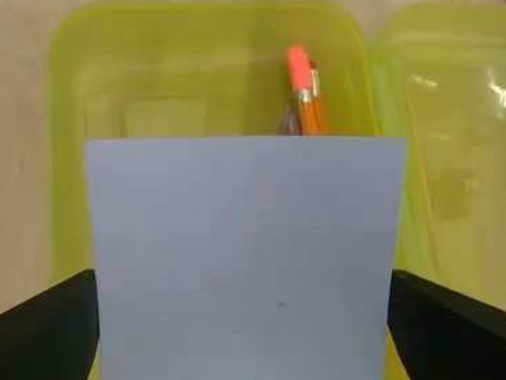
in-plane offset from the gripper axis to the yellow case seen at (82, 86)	Left 8 centimeters and up 4 centimeters
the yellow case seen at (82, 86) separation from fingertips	16 centimeters
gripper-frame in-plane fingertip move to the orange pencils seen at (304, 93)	Right 4 centimeters and up 3 centimeters
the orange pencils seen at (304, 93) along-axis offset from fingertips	13 centimeters
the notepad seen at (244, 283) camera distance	11 centimeters
